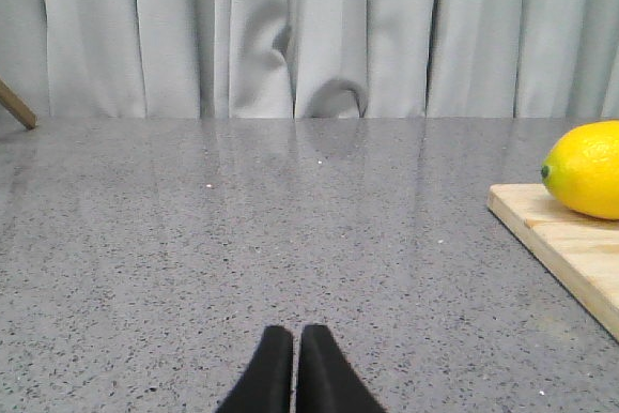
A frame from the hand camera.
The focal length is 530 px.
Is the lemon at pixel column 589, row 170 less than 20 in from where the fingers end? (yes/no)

yes

